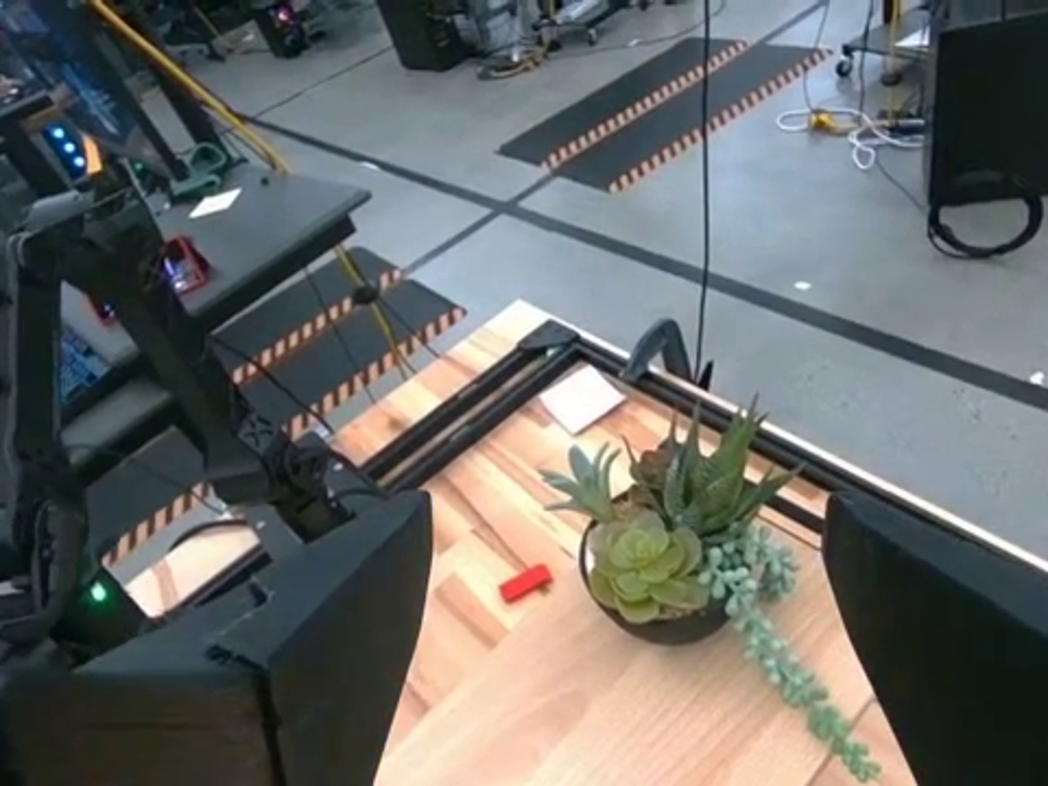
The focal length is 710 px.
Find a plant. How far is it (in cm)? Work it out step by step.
Pixel: (645, 586)
Endpoints: (590, 576), (702, 557)
Size in the image = sqrt((702 - 590)^2 + (576 - 557)^2) = 114 px
Real size ≈ 6.3 cm
Distance = focal length * real size / size in the image = 710 * 6.3 / 114 = 39.2 cm
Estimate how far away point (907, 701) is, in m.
0.086
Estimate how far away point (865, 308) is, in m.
2.084
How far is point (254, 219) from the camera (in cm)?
119.5
